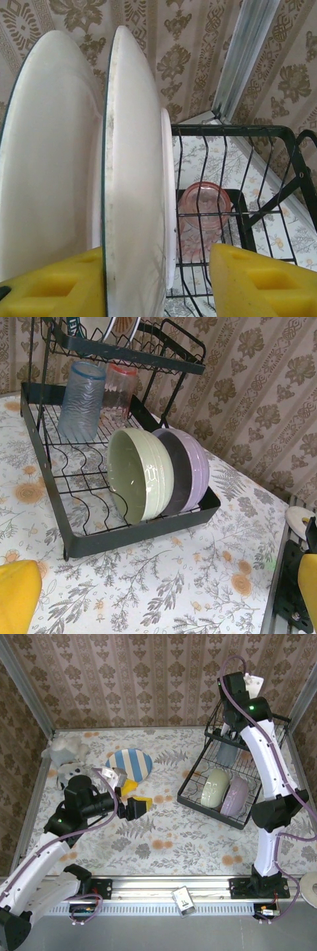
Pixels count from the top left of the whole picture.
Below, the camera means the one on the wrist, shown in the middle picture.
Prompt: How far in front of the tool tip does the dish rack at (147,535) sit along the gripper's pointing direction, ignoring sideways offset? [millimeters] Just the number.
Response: 258

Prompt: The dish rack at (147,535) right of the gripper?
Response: No.

